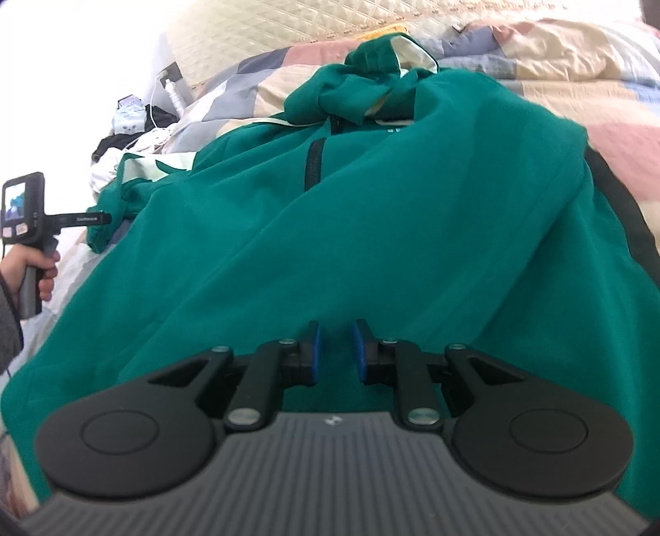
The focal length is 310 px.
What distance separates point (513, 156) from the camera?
185 mm

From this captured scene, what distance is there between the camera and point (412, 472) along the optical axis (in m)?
0.043

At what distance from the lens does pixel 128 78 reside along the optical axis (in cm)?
102.6

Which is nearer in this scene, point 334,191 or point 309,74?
point 334,191

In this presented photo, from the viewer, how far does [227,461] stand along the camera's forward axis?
4.4 centimetres

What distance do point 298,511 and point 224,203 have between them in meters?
0.327

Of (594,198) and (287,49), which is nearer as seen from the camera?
(594,198)

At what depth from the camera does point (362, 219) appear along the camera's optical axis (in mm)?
193

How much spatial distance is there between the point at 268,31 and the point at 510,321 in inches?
41.46

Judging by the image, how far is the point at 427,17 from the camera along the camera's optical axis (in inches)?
25.85

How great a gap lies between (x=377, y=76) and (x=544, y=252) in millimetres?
317

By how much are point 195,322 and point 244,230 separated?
12.1cm

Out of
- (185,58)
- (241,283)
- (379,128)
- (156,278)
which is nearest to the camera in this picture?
(241,283)

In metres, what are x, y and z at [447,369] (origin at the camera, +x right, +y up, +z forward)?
(0.034, -0.034, 0.088)

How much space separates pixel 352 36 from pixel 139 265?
861 mm

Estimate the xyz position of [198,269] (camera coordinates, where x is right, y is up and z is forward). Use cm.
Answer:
(-13.0, -1.0, 26.3)

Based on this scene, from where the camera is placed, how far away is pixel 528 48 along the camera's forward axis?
15.75 inches

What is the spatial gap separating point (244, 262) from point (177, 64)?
4.182 ft

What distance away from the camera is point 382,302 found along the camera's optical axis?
168mm

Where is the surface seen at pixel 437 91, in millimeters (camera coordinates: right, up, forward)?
(101, 173, 274)

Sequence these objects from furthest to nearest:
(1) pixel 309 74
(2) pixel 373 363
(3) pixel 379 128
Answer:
1. (1) pixel 309 74
2. (3) pixel 379 128
3. (2) pixel 373 363

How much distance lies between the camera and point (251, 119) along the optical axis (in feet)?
1.881

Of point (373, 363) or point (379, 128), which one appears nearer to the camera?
point (373, 363)
